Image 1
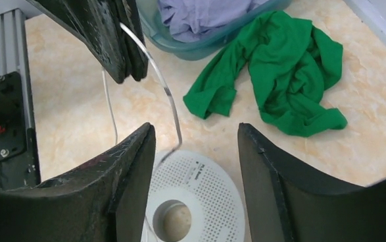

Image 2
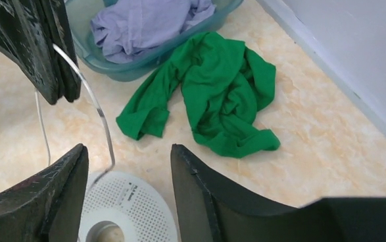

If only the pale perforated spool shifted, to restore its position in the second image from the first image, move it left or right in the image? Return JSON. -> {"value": "left"}
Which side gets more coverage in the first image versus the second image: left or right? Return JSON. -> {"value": "left"}
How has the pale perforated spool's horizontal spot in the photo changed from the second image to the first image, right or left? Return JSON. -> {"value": "right"}
